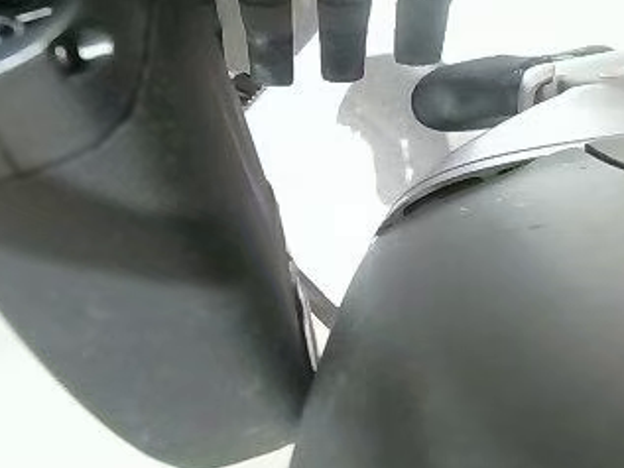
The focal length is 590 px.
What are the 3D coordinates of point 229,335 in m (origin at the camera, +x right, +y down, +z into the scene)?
(-0.010, 0.012, 0.070)

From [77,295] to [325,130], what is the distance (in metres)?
0.584

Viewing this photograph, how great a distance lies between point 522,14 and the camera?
2.041ft

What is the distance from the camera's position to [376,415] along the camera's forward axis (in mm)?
75

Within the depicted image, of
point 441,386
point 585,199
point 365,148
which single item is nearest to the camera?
point 441,386

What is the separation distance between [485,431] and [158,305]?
3.7 centimetres

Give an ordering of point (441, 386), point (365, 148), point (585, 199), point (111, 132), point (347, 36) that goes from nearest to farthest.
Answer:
1. point (111, 132)
2. point (441, 386)
3. point (585, 199)
4. point (347, 36)
5. point (365, 148)

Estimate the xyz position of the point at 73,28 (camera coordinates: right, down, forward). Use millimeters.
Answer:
(-18, -16, 45)

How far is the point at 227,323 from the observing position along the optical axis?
6.9cm

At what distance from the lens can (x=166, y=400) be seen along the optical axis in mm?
75

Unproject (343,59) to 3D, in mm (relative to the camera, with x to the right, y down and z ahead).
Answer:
(10, -56, 186)

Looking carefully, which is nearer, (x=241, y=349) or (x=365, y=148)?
(x=241, y=349)

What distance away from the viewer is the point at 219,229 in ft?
0.200

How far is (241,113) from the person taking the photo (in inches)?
2.58

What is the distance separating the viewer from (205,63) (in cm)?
5.6

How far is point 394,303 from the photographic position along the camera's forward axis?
0.092m

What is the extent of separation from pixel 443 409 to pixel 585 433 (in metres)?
0.015

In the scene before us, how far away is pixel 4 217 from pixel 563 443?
0.184 feet

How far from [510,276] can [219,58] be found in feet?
0.161

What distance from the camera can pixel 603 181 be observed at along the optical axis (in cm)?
10.6

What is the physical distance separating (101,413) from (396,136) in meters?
0.570

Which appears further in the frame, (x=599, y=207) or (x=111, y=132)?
(x=599, y=207)

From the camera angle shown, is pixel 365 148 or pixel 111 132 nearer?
pixel 111 132
